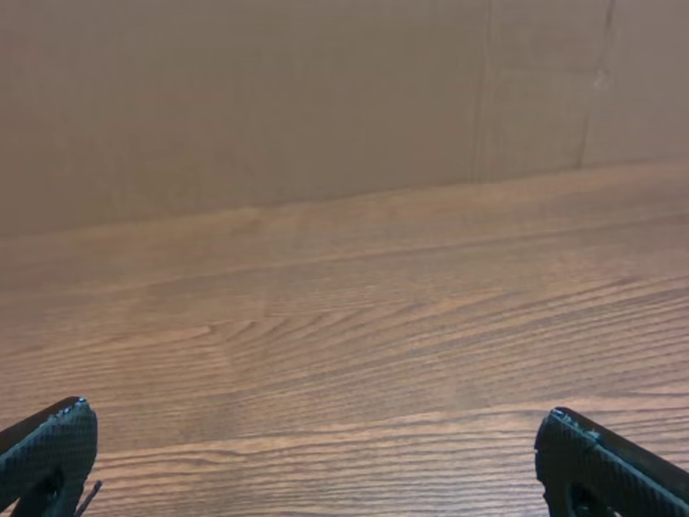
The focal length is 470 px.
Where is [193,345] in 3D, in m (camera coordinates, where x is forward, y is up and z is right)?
(0.377, -0.071, -0.125)

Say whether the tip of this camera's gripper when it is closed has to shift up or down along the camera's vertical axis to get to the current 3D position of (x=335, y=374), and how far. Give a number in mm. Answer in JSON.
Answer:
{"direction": "down", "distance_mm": 50}

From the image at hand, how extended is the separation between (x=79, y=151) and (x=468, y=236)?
467 millimetres

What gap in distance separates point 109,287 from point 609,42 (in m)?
0.624

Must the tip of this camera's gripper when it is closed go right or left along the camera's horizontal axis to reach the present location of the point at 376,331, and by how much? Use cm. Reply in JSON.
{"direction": "right", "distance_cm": 3.2}

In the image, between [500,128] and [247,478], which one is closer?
[247,478]

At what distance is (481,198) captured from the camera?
57.7 centimetres

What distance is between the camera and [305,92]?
54.4 centimetres

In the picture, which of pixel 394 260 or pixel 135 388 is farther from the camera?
pixel 394 260

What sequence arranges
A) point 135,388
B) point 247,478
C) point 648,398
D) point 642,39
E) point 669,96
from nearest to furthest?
point 247,478
point 648,398
point 135,388
point 642,39
point 669,96

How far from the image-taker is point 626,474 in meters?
0.072

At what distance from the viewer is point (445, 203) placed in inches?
22.57

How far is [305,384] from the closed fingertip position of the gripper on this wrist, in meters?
0.245

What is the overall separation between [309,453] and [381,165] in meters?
0.404

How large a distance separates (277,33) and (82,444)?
506 millimetres

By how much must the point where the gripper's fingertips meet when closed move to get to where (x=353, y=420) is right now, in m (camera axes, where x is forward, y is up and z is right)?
(0.207, -0.070, 0.012)

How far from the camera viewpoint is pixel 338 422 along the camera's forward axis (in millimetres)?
300

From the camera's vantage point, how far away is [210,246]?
1.728 feet

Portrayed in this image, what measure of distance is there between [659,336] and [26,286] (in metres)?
0.586

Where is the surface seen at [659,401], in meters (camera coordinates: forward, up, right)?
(0.300, -0.090, 0.197)

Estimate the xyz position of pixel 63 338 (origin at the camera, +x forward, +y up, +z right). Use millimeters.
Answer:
(397, -70, -248)

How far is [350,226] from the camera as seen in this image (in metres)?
0.543

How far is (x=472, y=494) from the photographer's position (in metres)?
0.254

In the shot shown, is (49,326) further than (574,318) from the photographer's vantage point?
Yes

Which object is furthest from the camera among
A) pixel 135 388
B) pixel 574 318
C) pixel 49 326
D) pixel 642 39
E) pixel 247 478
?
pixel 642 39

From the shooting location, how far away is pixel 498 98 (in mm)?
575

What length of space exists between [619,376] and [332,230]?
314mm
